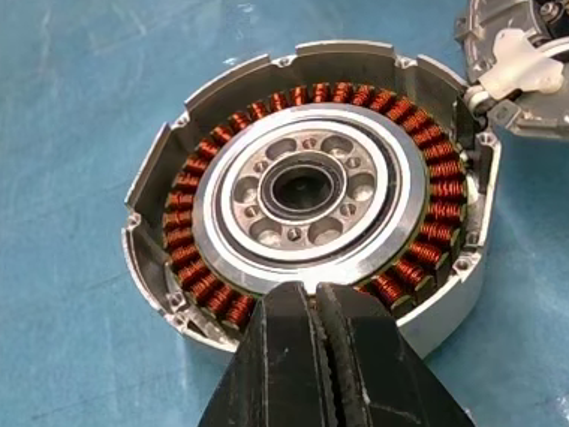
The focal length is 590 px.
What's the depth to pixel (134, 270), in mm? 140 millimeters
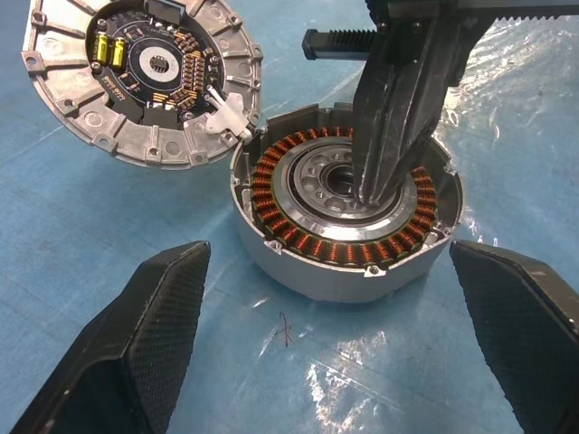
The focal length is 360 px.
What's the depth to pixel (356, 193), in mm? 136 millimeters
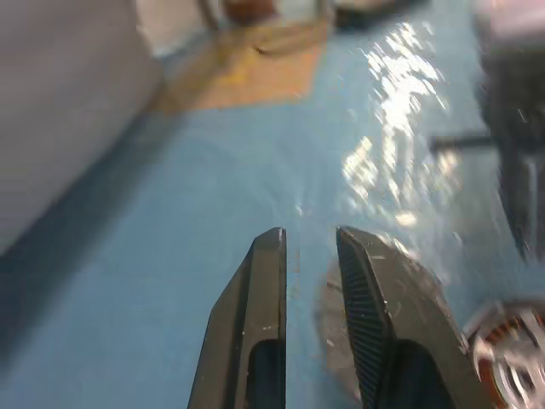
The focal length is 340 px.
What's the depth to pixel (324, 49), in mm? 630 millimeters
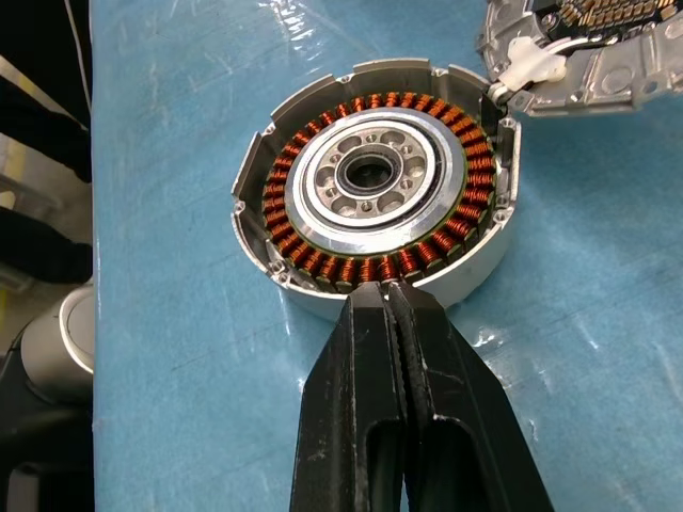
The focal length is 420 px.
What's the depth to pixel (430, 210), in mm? 122 millimeters
